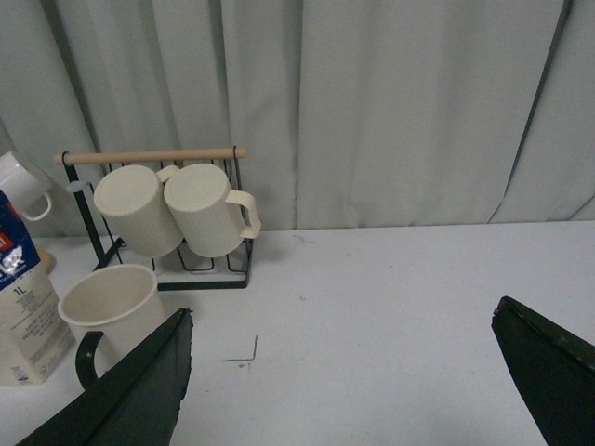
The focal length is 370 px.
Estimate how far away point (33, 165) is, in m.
0.507
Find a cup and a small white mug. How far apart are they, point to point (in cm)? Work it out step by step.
Cup: at (128, 194), depth ≈ 41.3 cm
Small white mug: at (116, 302), depth ≈ 42.1 cm
Gap in the image plane ≈ 12.4 cm
Depth gap = 42.1 − 41.3 = 0.8 cm
Total distance = √(gap in the image plane² + depth gap²) = √(12.4² + 0.8²) = 12.4 cm
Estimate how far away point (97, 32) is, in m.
0.428
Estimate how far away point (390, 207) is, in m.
0.609
